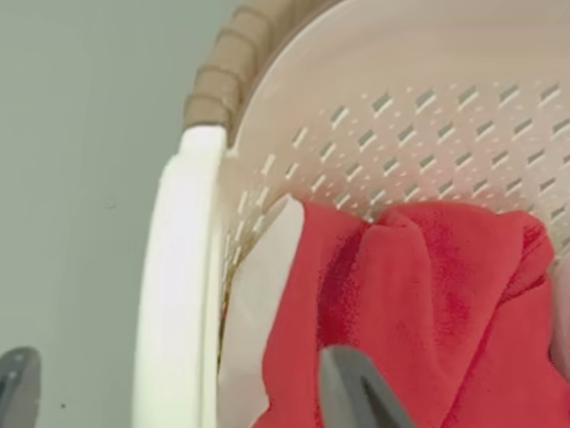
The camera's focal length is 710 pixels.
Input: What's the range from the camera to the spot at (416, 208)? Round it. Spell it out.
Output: twenty-five centimetres
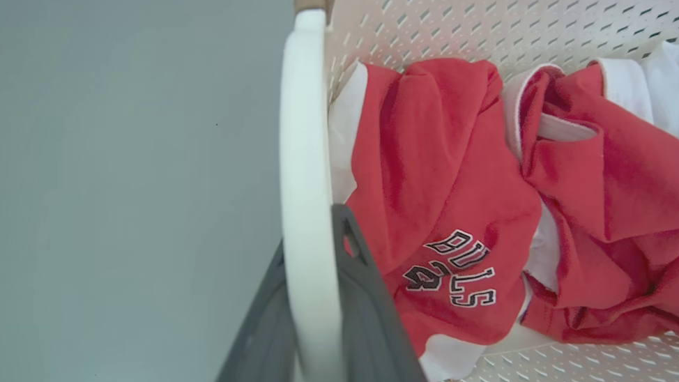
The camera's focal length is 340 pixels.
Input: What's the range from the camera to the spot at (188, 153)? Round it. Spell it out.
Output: twenty-three centimetres
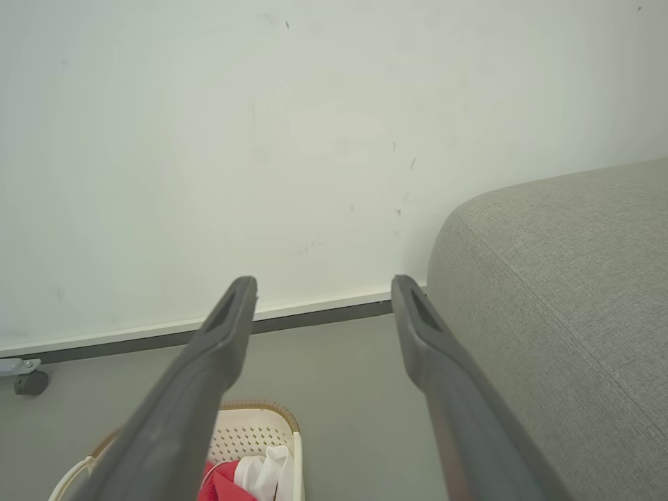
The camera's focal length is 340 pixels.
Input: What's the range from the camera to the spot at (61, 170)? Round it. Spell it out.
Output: sixty-two centimetres
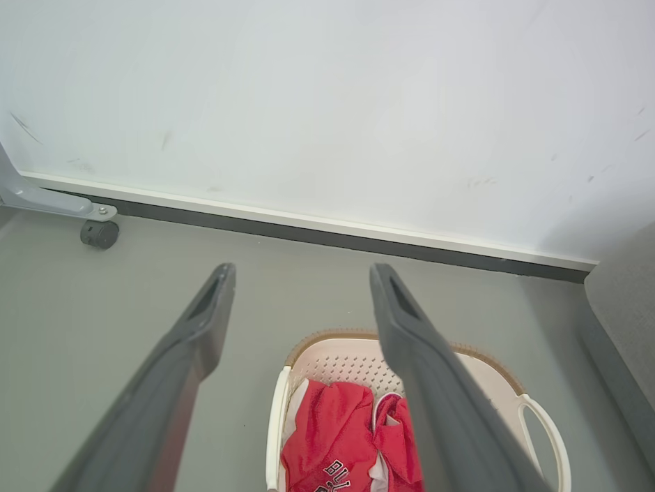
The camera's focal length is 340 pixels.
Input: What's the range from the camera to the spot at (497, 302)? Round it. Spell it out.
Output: seventy-two centimetres
